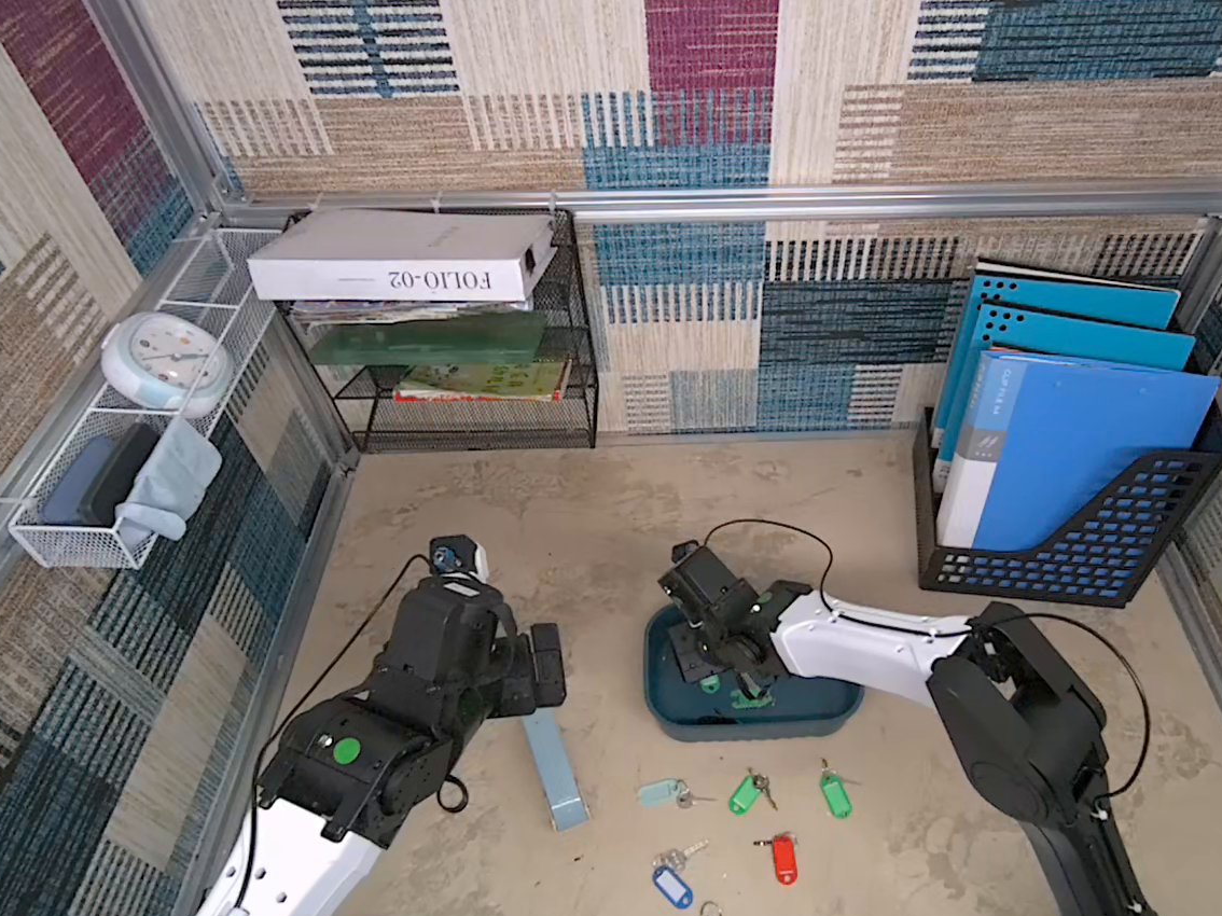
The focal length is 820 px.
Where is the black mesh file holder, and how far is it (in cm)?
(1099, 557), 97.4 cm
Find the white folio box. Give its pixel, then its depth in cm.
(432, 252), 83.2 cm
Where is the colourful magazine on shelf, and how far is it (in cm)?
(491, 379), 102.2 cm
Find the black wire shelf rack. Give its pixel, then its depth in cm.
(402, 375), 103.3 cm
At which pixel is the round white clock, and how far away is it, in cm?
(166, 360), 76.3 cm
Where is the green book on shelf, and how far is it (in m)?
(497, 336), 1.034 m
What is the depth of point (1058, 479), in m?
0.941
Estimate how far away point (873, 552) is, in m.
1.106
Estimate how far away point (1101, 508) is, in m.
0.907
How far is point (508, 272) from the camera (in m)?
0.795
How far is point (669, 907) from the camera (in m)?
0.826
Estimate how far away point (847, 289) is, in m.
1.086
